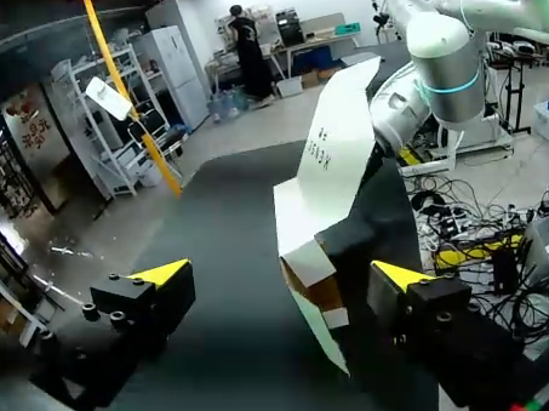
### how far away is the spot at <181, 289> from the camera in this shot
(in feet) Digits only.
0.3

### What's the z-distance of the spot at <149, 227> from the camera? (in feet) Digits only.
7.5

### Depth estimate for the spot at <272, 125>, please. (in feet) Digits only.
10.6

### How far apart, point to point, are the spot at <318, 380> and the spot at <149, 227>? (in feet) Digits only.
7.8

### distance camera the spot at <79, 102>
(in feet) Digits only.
7.8

